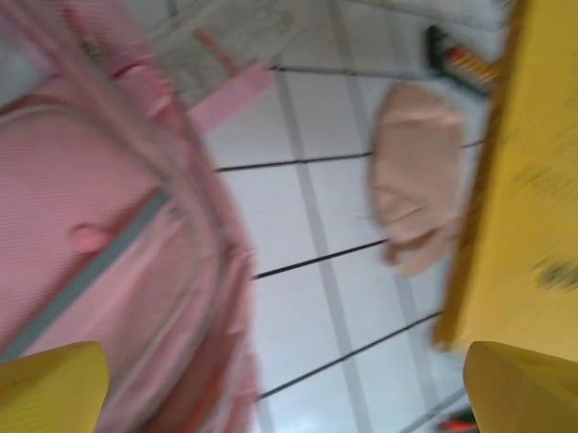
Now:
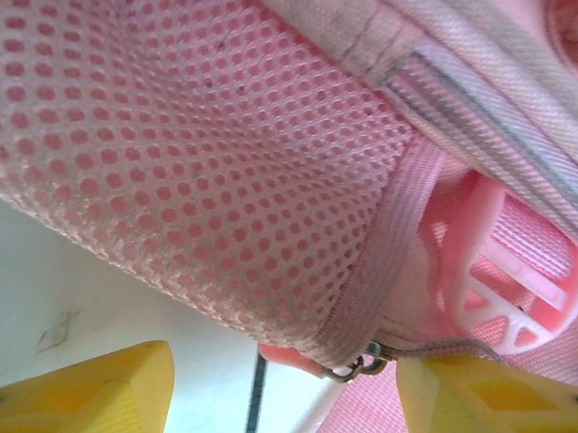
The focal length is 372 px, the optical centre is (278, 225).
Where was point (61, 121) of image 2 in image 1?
out of view
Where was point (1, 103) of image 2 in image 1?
out of view
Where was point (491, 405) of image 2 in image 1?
on the gripper
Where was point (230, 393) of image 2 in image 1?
out of view
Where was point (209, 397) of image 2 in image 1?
out of view
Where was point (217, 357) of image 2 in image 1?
out of view
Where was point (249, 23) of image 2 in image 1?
out of view
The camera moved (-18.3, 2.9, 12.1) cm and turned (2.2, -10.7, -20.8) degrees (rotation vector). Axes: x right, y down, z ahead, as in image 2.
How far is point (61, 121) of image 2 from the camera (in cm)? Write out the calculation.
Same point in image 1: out of view, so can't triangulate
Estimated depth: about 6.6 cm
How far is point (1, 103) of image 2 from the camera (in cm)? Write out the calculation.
Same point in image 1: out of view, so can't triangulate
Estimated depth: about 6.2 cm
